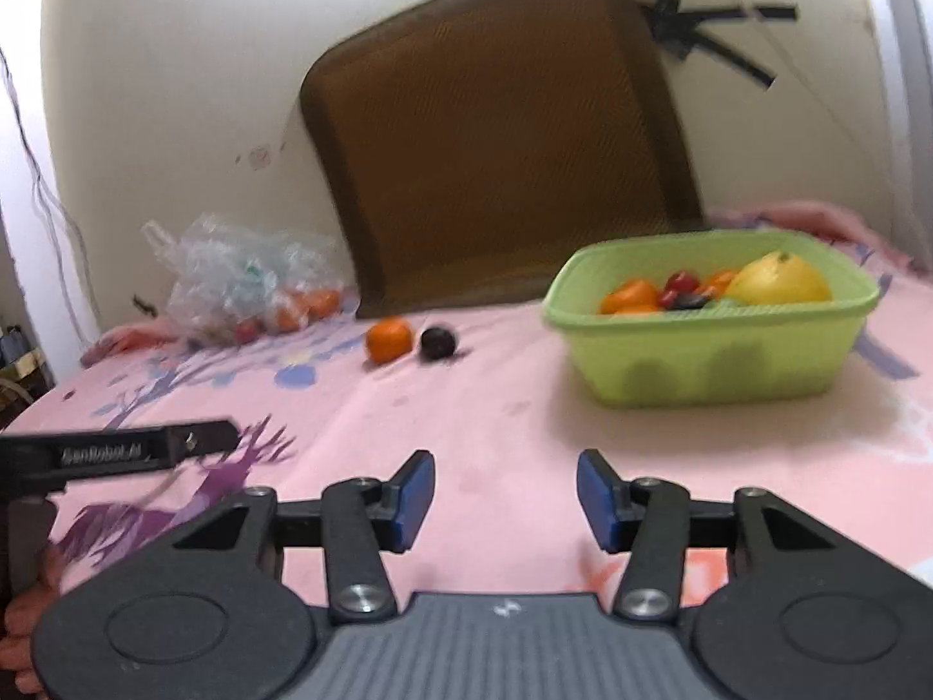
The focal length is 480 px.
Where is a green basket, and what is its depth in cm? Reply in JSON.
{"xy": [709, 365], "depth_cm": 20.2}
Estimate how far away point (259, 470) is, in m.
0.24
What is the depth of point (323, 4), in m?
0.43
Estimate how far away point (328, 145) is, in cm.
49.4
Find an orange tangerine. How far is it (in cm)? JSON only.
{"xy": [388, 339], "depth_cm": 34.3}
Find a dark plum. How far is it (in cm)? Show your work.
Position in the image: (439, 342)
Edges: (418, 344), (458, 344)
Span in the image = 458 - 418 = 40 px
Actual span ≈ 2.9 cm
Distance from the camera = focal length · actual span / span in the image = 480 · 2.9 / 40 = 34.8 cm
